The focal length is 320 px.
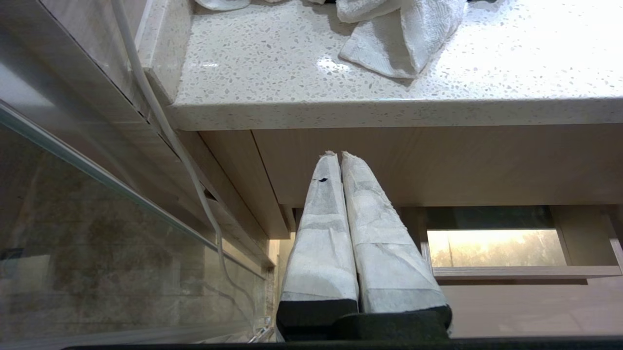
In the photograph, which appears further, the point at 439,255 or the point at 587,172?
the point at 439,255

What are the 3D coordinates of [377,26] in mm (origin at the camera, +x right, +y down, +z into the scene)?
(58, -139, 266)

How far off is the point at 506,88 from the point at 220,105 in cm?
23.7

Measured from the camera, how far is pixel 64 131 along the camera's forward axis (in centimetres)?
20.4

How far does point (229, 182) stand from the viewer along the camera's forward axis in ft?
1.533

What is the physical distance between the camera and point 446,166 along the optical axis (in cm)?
42.8

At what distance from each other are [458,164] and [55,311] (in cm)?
43.9

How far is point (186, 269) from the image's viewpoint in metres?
0.391

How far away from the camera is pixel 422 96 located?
25.2 centimetres

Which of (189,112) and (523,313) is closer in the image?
(189,112)

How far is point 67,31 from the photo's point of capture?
6.54 inches

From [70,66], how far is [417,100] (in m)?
0.240

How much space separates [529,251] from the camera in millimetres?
799

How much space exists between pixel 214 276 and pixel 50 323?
300 mm

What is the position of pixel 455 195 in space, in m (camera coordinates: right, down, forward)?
(0.255, 0.016, 0.546)

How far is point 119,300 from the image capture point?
26.3 cm

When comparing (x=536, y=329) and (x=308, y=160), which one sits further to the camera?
(x=536, y=329)

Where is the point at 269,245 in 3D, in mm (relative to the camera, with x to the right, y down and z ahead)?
(-111, 160, 850)

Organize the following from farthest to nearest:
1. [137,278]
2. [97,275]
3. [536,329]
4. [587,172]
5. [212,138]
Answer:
[536,329] → [587,172] → [212,138] → [137,278] → [97,275]

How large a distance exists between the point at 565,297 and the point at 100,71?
0.957 metres

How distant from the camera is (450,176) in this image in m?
0.458

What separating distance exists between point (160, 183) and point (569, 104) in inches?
15.13

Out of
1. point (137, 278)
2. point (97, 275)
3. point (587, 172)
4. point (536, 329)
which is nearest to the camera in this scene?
point (97, 275)
